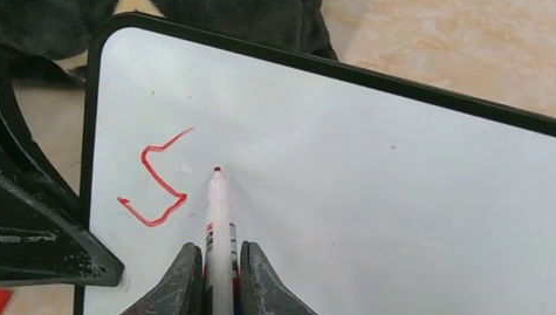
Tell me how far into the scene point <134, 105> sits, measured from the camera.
~0.210 m.
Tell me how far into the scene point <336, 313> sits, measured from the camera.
~0.223 m.
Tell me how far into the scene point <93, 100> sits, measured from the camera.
~0.213 m.
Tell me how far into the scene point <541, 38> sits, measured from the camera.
~0.472 m.
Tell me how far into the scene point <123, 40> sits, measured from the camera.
~0.201 m.
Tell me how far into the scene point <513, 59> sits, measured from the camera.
~0.458 m.
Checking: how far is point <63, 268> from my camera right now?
~0.232 m.
